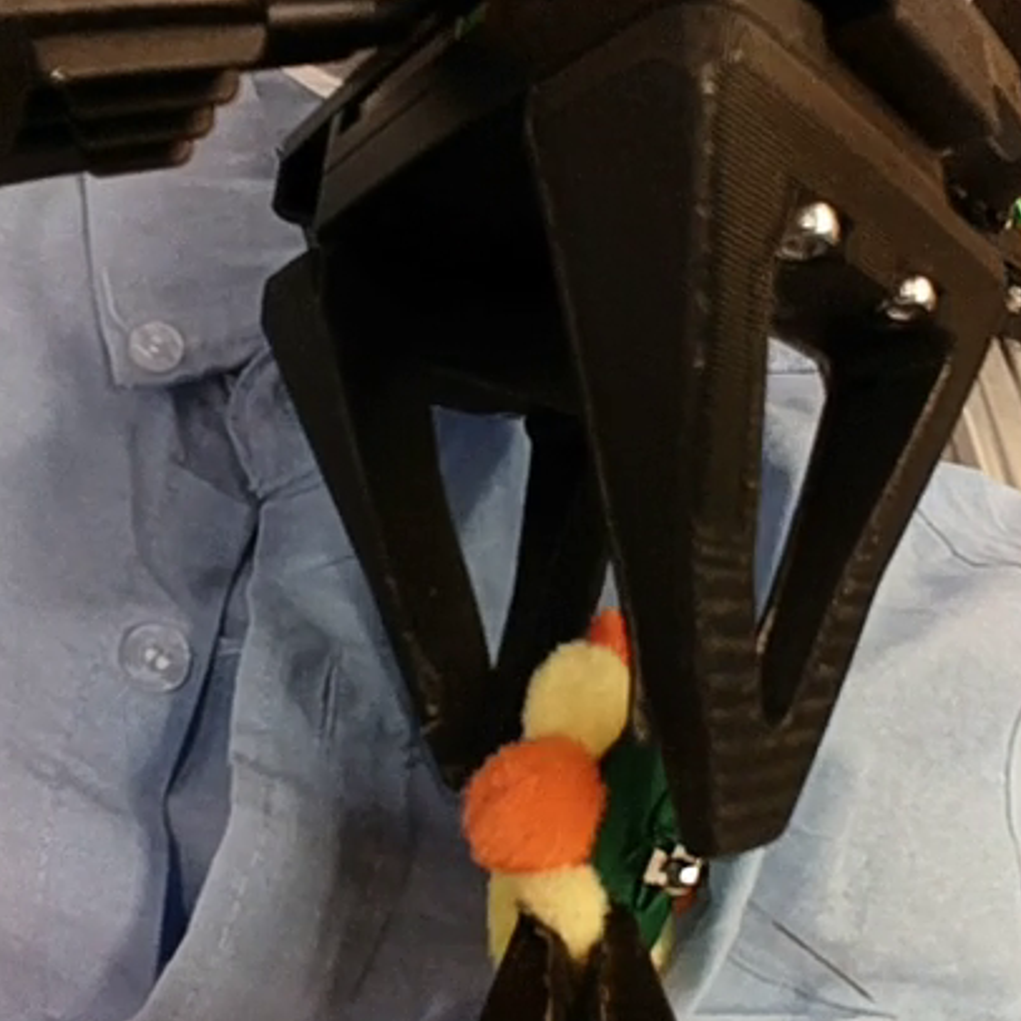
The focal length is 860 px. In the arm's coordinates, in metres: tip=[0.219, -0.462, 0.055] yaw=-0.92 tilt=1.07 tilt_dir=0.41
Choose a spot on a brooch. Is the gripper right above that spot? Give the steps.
Brooch: at (544, 798)
Spot straight below the gripper: (493, 950)
Gap right in the image ≈ -0.010 m (measured parallel to the ground, though from here the point appears right of the landing spot)
Gap up in the image ≈ 0.014 m
Image right, in the arm's axes = (cos(yaw), sin(yaw)) = (cos(-0.92), sin(-0.92)) = (0.606, -0.796)
Image up, in the arm's axes = (-sin(yaw), cos(yaw)) = (0.796, 0.606)
Move = gap right × image right + gap up × image up = -0.010 × (0.606, -0.796) + 0.014 × (0.796, 0.606) = (0.005, 0.016) m
New position = tip + move = (0.219, -0.462) + (0.005, 0.016) = (0.224, -0.446) m
Length of the move = √(0.005² + 0.016²) = 0.017 m
Lined up (within 0.02 m)? 0.017 < 0.02, so yes
